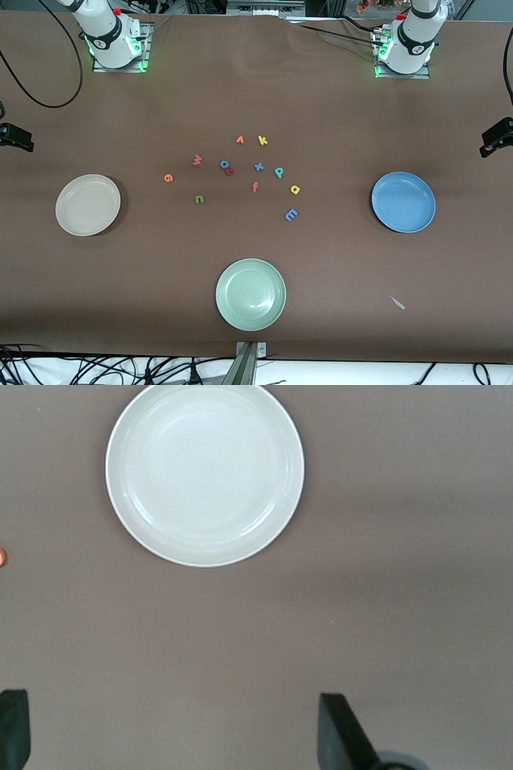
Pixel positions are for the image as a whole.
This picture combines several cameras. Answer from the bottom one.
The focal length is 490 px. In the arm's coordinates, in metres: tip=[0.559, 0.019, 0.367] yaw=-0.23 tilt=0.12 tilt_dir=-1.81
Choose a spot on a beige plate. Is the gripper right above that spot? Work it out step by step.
Beige plate: at (205, 468)
Going straight down, the gripper lands at: (197, 501)
Gap right in the image ≈ 0.009 m
Gap up in the image ≈ 0.035 m
Image right, in the arm's axes = (cos(yaw), sin(yaw)) = (cos(-0.23), sin(-0.23)) = (0.974, -0.228)
Image up, in the arm's axes = (-sin(yaw), cos(yaw)) = (0.228, 0.974)
Move = gap right × image right + gap up × image up = 0.009 × (0.974, -0.228) + 0.035 × (0.228, 0.974) = (0.017, 0.032) m
Goal = tip + move = (0.559, 0.019) + (0.017, 0.032) = (0.576, 0.051) m
Distance to move = √(0.017² + 0.032²) = 0.036 m
Lined up (within 0.02 m)? 0.036 ≥ 0.02, so no
